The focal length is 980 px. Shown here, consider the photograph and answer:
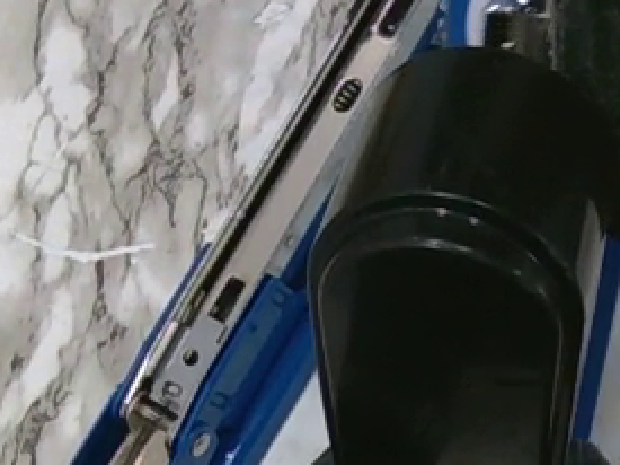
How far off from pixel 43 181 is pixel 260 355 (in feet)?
0.304

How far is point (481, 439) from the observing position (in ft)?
0.343

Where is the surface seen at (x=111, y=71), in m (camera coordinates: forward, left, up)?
(0.296, 0.053, 0.044)

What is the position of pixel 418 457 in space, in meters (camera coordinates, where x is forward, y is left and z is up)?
(0.110, -0.012, -0.026)

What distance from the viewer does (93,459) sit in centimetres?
23.4

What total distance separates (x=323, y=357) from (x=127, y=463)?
0.455 ft

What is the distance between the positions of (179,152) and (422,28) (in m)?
0.079

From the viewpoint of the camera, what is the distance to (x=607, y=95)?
9.9cm

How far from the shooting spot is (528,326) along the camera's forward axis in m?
0.091

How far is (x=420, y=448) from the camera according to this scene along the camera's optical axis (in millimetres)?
109

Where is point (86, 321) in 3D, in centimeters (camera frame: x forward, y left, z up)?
(27.4, 5.7, -2.4)

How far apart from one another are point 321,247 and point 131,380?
0.482 ft

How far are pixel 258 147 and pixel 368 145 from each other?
0.178m

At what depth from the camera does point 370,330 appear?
0.099 m

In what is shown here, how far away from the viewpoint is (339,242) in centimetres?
9.4

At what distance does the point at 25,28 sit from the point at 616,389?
0.199 meters

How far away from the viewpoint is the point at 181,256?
0.888ft

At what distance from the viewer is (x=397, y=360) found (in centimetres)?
10.0
